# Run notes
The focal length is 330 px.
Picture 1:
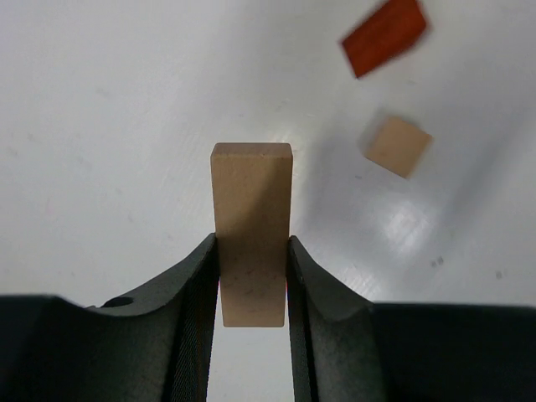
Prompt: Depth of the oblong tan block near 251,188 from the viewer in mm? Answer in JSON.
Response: {"estimate_mm": 126}

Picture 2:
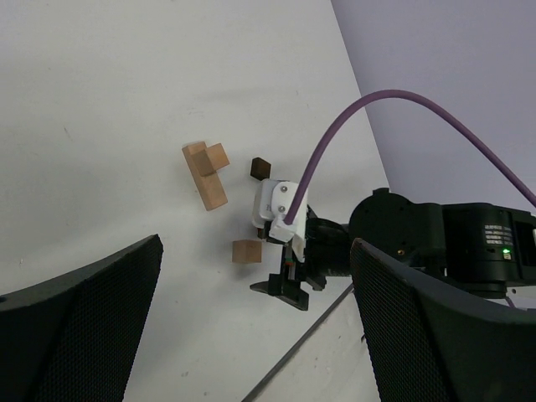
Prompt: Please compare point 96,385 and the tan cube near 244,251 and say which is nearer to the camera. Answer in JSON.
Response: {"estimate": "point 96,385"}

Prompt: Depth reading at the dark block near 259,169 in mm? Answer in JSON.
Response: {"estimate_mm": 514}

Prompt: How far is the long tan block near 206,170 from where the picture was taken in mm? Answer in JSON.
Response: {"estimate_mm": 418}

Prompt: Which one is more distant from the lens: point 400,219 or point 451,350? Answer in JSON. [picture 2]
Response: {"estimate": "point 400,219"}

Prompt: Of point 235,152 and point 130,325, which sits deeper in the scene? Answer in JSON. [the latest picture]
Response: {"estimate": "point 235,152"}

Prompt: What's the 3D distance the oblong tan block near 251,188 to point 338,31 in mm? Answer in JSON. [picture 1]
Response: {"estimate_mm": 157}

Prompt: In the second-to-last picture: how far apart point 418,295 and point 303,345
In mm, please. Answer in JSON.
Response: {"estimate_mm": 190}

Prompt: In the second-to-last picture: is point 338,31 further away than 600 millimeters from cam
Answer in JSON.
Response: {"estimate": false}

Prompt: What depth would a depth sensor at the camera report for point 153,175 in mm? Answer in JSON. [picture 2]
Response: {"estimate_mm": 398}

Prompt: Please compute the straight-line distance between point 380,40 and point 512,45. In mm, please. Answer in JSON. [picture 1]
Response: {"estimate_mm": 81}

